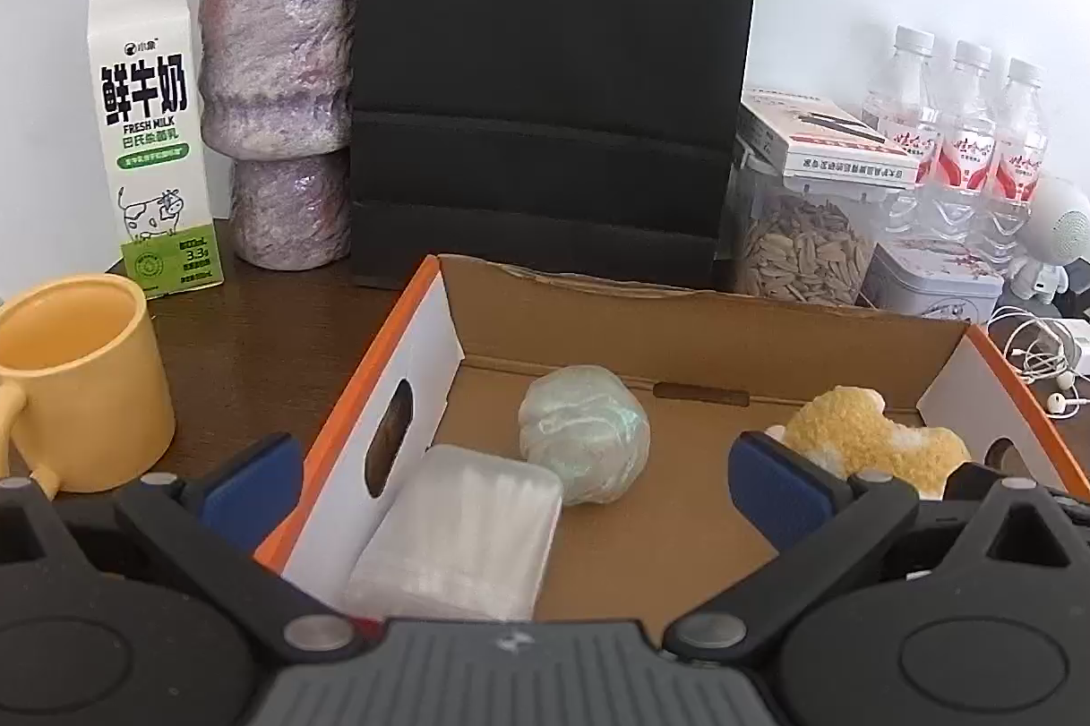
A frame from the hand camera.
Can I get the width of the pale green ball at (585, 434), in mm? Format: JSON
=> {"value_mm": 64}
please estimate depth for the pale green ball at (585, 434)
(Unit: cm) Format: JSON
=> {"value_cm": 27.0}
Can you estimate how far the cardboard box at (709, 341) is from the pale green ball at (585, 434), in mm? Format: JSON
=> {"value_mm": 129}
